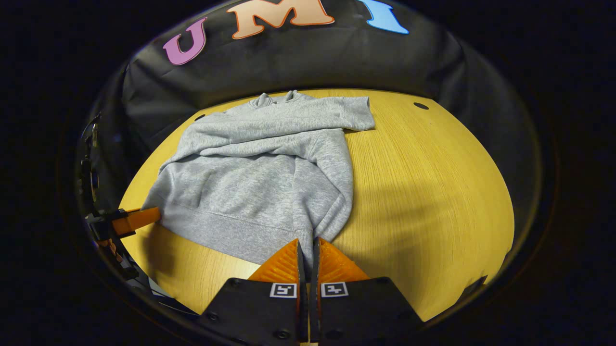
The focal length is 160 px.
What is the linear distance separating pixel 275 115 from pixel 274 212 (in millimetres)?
222

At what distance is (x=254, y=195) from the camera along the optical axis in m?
0.18

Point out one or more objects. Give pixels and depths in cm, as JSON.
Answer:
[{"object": "collar", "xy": [275, 100], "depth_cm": 40.9}]

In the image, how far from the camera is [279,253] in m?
0.11

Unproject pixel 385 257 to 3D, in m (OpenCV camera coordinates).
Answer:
(0.075, 0.088, 0.117)

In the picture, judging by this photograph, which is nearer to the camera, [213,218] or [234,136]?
[213,218]

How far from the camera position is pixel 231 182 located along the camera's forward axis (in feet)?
0.66

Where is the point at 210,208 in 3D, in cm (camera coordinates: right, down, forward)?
(-13.2, 4.8, 17.4)

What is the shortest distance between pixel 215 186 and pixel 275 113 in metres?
0.20

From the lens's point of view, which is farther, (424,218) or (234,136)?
(234,136)

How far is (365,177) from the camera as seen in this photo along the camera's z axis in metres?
0.19

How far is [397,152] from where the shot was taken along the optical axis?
21.2 cm

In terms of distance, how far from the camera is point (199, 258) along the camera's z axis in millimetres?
128

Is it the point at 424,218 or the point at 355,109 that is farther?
the point at 355,109

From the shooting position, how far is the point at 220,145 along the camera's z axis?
0.25 meters

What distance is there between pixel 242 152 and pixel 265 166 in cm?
5.7

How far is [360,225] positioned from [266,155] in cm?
17.3

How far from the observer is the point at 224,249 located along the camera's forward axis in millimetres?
138
